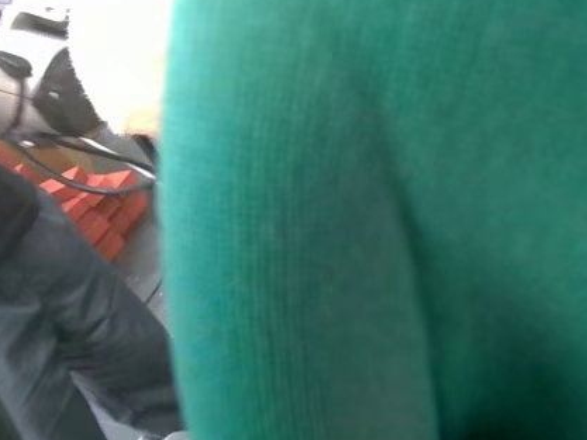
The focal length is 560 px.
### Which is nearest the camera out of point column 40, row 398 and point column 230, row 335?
Point column 230, row 335.

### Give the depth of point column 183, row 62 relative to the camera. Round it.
5 cm.

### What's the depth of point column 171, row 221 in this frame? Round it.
5 cm.

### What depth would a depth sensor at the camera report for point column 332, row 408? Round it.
5 cm.

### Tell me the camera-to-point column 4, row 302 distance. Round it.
69 cm.

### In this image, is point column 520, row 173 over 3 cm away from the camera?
Yes.

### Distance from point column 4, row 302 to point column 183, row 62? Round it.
74 cm.

